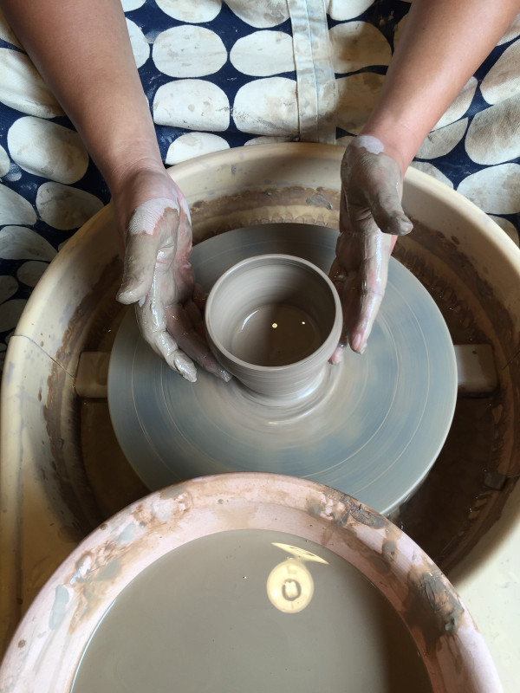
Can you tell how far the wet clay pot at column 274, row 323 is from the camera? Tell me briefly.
Its depth is about 54.9 centimeters.

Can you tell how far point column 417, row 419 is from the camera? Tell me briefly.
The camera is 51.4 centimeters from point column 417, row 419.

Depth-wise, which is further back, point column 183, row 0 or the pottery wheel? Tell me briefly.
Point column 183, row 0.

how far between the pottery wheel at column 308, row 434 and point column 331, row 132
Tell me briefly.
I get 32.3 centimeters.

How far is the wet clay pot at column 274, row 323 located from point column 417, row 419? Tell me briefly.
14.8 centimeters

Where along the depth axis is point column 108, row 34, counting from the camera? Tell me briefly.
The camera is 56.2 centimeters from point column 108, row 34.

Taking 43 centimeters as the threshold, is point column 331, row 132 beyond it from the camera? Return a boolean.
True

